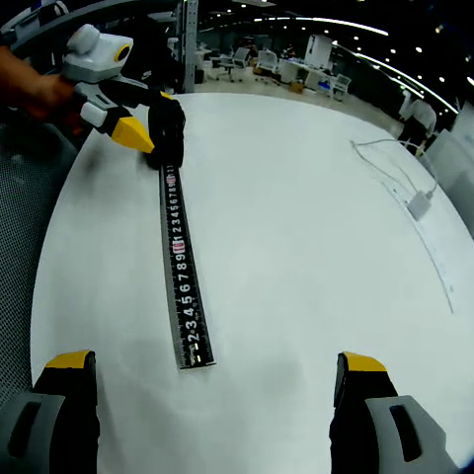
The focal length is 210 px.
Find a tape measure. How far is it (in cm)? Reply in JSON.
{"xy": [193, 350], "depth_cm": 13.5}
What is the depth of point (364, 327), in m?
0.16
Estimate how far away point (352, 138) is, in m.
0.41
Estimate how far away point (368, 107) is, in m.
3.08
